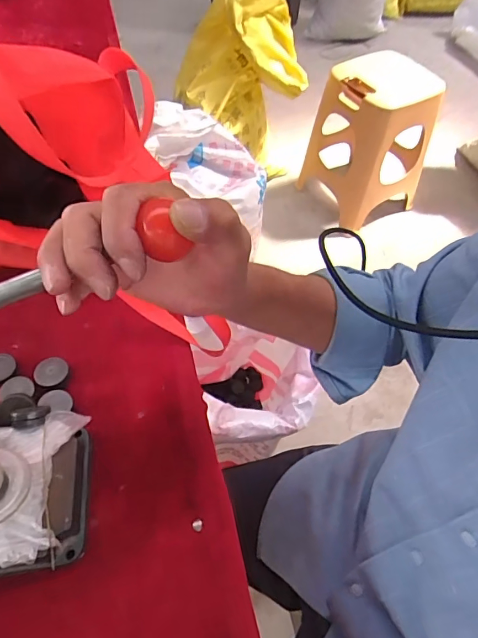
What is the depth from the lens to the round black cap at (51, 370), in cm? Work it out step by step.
Edge pixels: (33, 372), (69, 372)
Physical span parallel to the image plane: about 3.7 cm
Span in the image = 69 - 33 = 36 px
Focal length: about 430 px
Depth = focal length * physical span / span in the image = 430 * 3.7 / 36 = 44.2 cm
